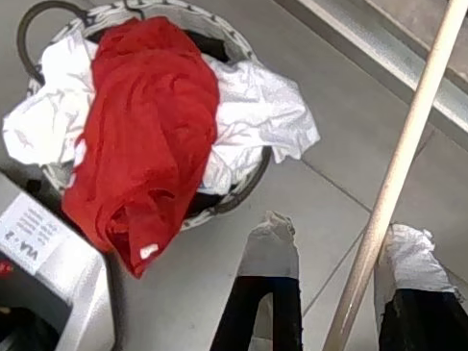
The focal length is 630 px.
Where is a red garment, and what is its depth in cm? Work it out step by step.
Location: (150, 128)
Edge pixels: (120, 256), (170, 22)
Apparent size = sqrt((170 - 120)^2 + (256 - 22)^2) = 239 px
Real size: about 38.2 cm
Distance from the camera = focal length * real size / apparent size = 630 * 38.2 / 239 = 100.7 cm
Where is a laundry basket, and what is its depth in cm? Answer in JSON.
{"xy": [209, 30], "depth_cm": 103.6}
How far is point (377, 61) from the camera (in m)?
1.333
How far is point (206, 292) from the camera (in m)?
1.374
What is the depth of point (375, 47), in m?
1.316
